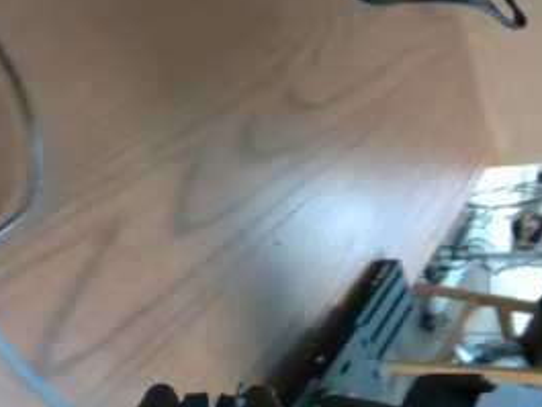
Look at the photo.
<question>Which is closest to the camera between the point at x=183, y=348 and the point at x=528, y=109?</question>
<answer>point at x=183, y=348</answer>
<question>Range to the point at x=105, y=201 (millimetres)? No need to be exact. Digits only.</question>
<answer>413</answer>
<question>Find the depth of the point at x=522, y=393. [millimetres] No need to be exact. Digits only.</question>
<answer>426</answer>
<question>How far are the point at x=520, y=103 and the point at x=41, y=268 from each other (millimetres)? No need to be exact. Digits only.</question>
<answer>716</answer>
